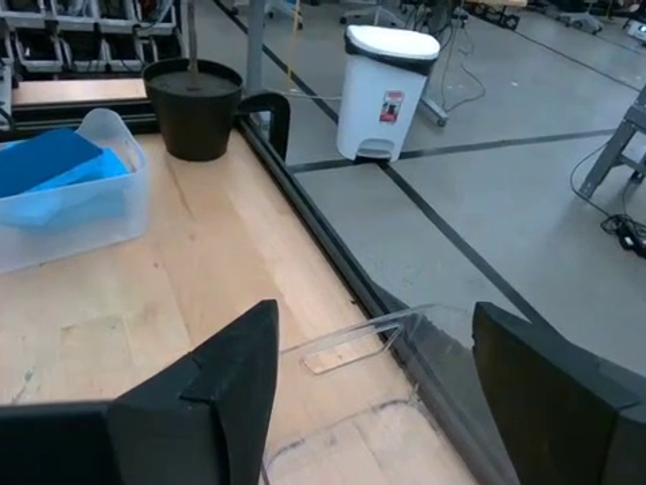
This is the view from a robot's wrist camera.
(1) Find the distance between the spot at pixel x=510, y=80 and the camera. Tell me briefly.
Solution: Along the camera's viewing axis, the spot at pixel x=510, y=80 is 3791 millimetres out.
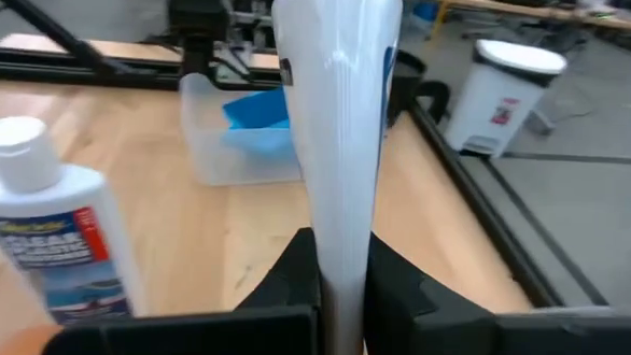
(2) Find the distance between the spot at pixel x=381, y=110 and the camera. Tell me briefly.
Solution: Along the camera's viewing axis, the spot at pixel x=381, y=110 is 75 millimetres out.
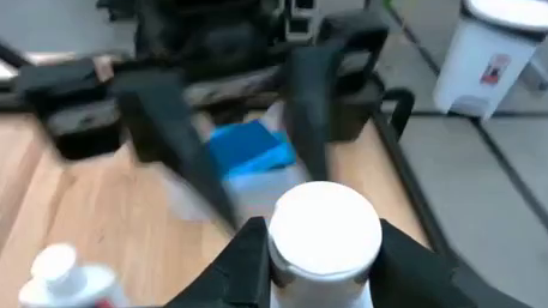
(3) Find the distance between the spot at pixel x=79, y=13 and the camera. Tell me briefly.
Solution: Along the camera's viewing axis, the spot at pixel x=79, y=13 is 2592 millimetres out.
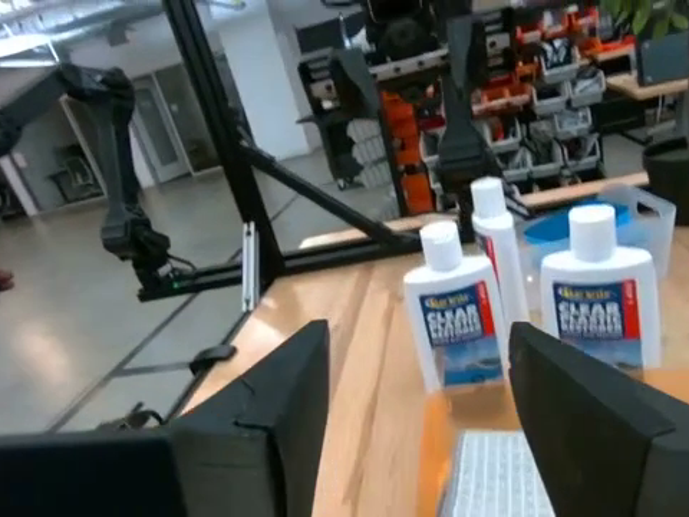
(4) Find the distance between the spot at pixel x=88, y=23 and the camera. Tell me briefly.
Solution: Along the camera's viewing axis, the spot at pixel x=88, y=23 is 4910 millimetres out.
